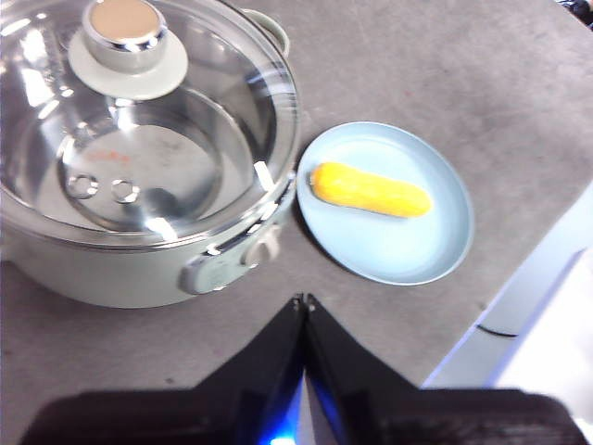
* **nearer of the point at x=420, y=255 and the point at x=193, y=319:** The point at x=193, y=319.
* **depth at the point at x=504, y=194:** 0.532 metres.
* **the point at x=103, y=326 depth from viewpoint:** 0.355 metres.
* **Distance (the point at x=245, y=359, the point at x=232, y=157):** 0.338 metres.
